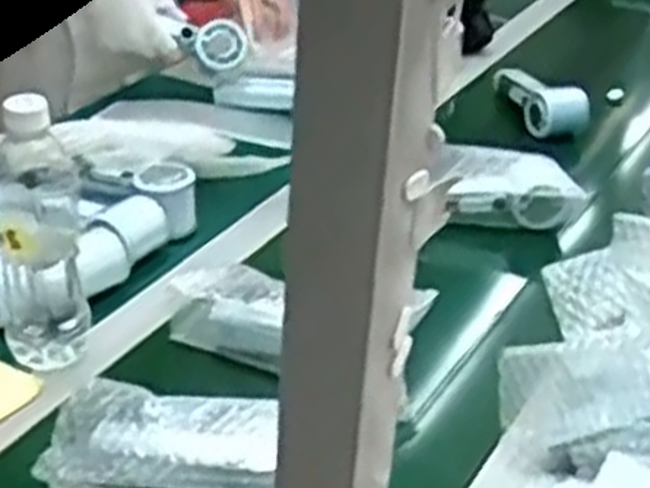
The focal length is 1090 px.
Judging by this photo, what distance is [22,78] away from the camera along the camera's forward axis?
127.0cm

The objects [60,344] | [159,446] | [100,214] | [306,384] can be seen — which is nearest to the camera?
[306,384]

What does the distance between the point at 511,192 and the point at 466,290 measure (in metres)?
0.16

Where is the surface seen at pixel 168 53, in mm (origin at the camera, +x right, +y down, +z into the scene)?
(-180, -220, 1274)

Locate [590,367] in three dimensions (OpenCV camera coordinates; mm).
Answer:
(194, 90, 790)

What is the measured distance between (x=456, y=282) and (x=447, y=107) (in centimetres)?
36.8

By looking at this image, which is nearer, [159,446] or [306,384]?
[306,384]

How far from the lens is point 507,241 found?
3.762 ft

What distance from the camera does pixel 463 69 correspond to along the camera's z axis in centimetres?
146.2

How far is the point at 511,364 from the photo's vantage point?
2.718 ft

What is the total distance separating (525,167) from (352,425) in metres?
0.74

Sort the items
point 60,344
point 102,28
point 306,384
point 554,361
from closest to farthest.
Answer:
point 306,384 < point 554,361 < point 60,344 < point 102,28

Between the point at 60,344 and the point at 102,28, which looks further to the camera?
the point at 102,28

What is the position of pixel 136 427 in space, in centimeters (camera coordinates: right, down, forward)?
(-12.7, 12.4, 74.4)

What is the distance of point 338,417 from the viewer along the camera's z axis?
0.43 m

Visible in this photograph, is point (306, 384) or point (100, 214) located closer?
point (306, 384)

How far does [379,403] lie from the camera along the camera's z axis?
0.43 m

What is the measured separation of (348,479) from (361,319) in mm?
80

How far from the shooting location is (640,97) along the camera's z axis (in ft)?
7.03

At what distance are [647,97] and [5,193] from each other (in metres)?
1.56

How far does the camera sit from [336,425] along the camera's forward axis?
16.99 inches

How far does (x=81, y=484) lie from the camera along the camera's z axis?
2.439 ft

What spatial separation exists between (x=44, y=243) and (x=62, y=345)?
0.341 feet
